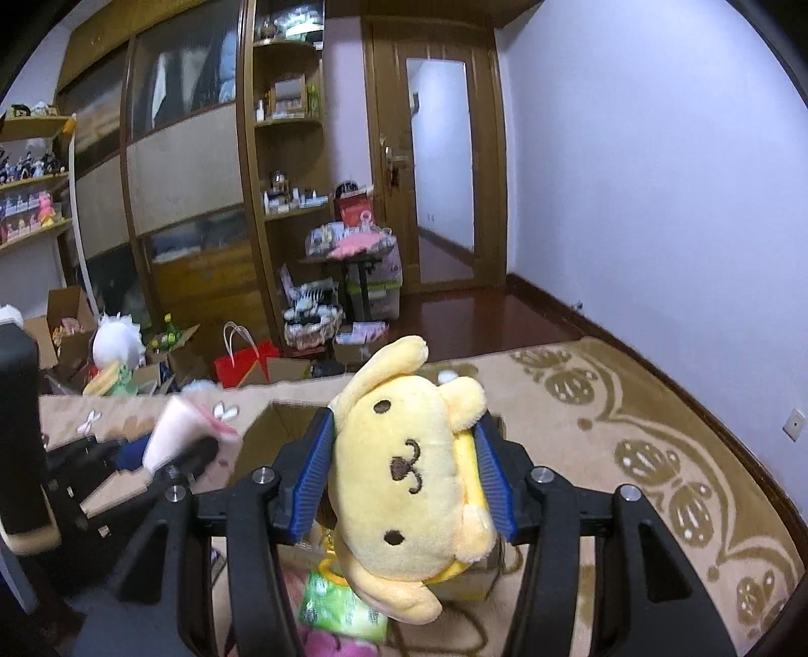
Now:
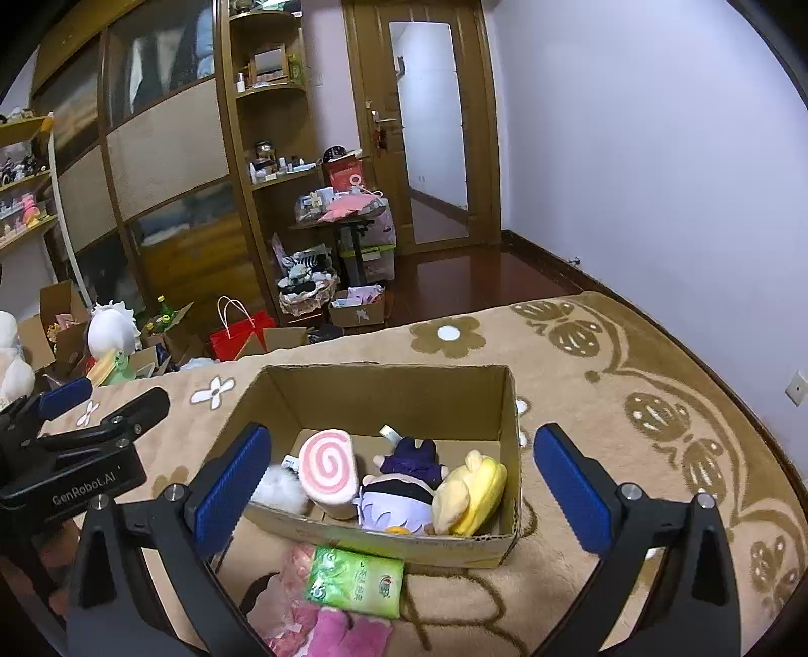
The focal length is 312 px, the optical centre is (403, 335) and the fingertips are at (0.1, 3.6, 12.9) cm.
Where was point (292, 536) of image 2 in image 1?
[289, 561]
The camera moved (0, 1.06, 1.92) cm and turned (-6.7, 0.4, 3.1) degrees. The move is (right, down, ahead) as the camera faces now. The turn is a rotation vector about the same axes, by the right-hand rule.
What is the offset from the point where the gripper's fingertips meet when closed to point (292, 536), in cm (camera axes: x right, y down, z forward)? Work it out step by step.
In image 1: (289, 561)
Lens distortion: too large to triangulate
Estimated depth ~ 22.9 cm
Right of the camera ~ -10.1 cm
Down from the camera ~ 18.4 cm
From the fingertips = (right, down, depth) - fingertips = (-10.1, 18.4, 22.9) - (0.1, 3.6, 12.9) = (-10.2, 14.8, 10.0) cm
Between the fingers? no
